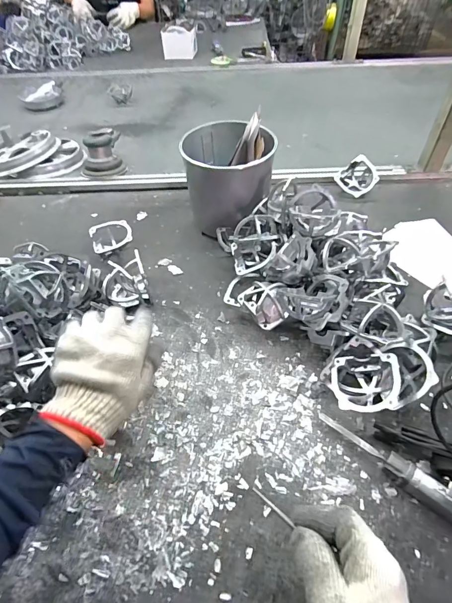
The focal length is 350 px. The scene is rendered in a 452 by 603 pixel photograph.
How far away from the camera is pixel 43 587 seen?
0.381 metres

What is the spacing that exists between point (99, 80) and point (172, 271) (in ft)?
3.948

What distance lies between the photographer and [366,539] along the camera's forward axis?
0.297 m

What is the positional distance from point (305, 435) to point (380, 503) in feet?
0.371

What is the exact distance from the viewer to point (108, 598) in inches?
14.70

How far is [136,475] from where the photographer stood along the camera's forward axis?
0.452 meters

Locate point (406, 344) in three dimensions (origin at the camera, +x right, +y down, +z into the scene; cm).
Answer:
(25.2, 6.1, 49.4)

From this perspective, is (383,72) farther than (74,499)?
Yes

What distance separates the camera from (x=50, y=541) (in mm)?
408

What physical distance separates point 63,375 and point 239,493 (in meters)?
0.254

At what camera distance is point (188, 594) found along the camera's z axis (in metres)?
0.373

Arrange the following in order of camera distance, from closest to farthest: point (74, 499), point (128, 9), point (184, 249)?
point (74, 499) < point (184, 249) < point (128, 9)

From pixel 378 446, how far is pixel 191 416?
0.254 m

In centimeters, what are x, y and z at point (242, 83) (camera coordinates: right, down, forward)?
(6.1, -82.4, 133.8)

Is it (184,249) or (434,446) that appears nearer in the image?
(434,446)

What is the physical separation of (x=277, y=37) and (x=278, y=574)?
2757 mm

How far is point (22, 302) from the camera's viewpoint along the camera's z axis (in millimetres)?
480

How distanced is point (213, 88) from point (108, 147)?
61.7 cm

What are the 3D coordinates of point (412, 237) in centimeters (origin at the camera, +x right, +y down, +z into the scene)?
(39.0, -13.5, 74.0)

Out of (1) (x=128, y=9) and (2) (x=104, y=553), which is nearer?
(2) (x=104, y=553)

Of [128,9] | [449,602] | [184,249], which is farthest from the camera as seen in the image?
[128,9]

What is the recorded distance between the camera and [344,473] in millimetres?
447

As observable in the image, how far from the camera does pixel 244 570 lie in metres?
0.387
